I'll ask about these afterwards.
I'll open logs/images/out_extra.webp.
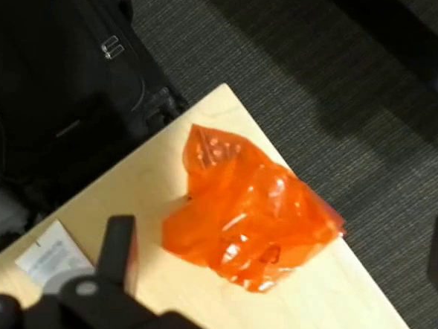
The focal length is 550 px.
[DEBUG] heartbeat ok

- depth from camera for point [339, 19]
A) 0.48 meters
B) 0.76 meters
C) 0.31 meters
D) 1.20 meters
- D
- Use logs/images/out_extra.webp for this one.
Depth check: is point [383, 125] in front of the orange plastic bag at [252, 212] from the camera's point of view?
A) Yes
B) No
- B
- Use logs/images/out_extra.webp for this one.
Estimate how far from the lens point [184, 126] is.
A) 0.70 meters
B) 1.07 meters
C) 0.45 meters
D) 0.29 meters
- C
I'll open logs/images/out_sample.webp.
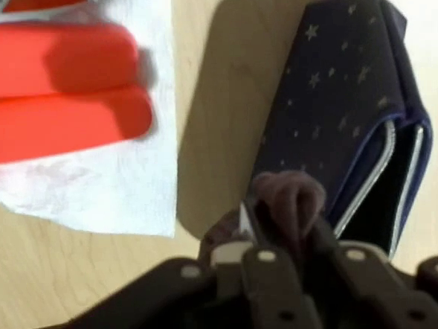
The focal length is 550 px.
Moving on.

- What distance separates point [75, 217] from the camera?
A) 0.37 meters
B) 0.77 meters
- A
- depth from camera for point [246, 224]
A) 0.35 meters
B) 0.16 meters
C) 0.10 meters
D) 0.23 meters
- B
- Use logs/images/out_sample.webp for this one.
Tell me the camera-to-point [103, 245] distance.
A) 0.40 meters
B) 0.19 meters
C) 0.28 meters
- A
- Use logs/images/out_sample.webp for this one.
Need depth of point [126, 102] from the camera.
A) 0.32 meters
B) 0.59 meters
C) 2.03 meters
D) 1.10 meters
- A
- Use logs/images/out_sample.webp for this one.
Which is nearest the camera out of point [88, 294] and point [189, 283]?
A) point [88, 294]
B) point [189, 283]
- B
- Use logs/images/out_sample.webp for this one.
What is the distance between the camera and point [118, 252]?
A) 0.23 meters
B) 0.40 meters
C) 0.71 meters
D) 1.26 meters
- B
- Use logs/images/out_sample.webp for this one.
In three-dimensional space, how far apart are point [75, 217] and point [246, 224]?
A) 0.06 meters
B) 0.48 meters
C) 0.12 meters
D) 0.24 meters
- D
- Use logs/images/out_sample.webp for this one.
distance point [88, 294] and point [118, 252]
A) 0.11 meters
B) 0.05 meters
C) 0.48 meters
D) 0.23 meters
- B
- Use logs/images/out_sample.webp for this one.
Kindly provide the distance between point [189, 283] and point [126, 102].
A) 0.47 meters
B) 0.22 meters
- B
